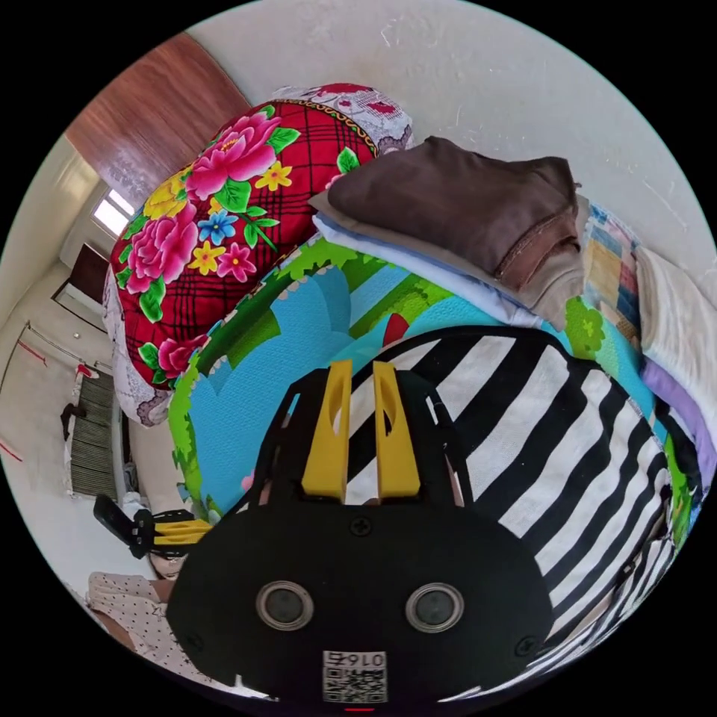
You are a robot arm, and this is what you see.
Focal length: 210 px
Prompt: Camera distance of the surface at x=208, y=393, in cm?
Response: 34.4 cm.

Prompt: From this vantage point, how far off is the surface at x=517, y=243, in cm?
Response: 15.9 cm.

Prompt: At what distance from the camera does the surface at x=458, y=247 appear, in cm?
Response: 19.8 cm.

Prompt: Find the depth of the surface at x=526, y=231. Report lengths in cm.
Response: 15.5 cm.

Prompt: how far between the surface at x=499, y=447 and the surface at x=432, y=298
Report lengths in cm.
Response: 20.3 cm.

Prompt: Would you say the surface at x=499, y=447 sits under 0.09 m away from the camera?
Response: No.

